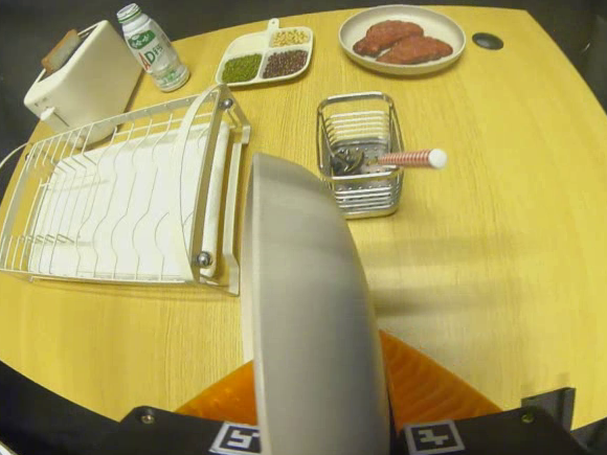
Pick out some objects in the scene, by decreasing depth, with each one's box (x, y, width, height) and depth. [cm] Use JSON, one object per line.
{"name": "white divided dish", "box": [215, 19, 99, 70], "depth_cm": 52.1}
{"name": "reddish brown food", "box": [353, 20, 70, 36], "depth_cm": 48.2}
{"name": "reddish brown food", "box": [377, 36, 75, 29], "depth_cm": 45.7}
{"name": "white green bottle", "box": [117, 3, 72, 89], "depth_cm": 42.5}
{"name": "white toaster", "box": [24, 20, 118, 121], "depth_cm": 41.7}
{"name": "white divided dish", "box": [28, 124, 201, 156], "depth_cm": 39.2}
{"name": "metal wire basket", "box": [316, 92, 88, 127], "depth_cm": 35.0}

